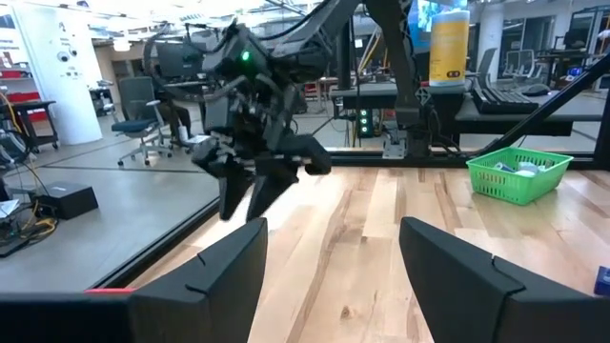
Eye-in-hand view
Checking: how far is the spot at pixel column 55, row 151 from my camera right now? (Unit: cm)
=> Roughly 507cm.
How far from the camera would you say the spot at pixel column 314, row 275 is? (Unit: cm)
=> Approximately 38cm.
The spot at pixel column 283, row 54 is how far from the camera? (Unit: cm)
=> I'd estimate 40cm.
Let me know the depth of the spot at pixel column 515, row 177. (Unit: cm)
=> I'd estimate 49cm.
Depth of the spot at pixel column 14, row 162 from the viewer? (Unit: cm)
=> I'd say 257cm.
In this photo, does the spot at pixel column 407, row 38 lie less than 32cm from the point the shot was taken from?
=> nope
please estimate depth for the spot at pixel column 405, row 58
(Unit: cm)
=> Depth: 60cm.
